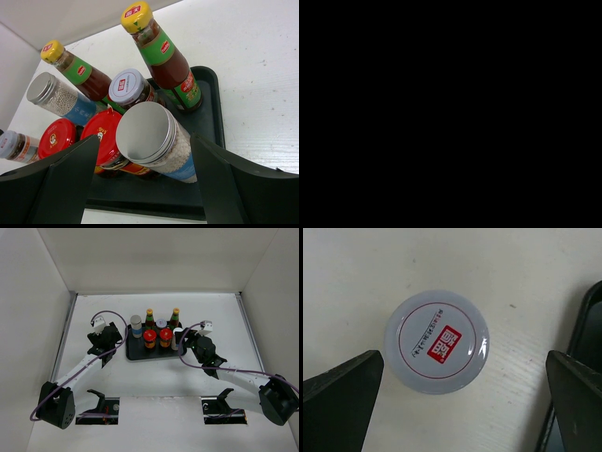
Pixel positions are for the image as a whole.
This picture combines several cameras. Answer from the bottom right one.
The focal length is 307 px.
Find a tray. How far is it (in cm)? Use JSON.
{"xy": [596, 300], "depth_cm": 29.3}
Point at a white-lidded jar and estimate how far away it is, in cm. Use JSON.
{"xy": [436, 341], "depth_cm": 17.8}
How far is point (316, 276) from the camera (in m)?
0.270
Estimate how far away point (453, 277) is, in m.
0.285
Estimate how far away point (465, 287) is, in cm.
28.4
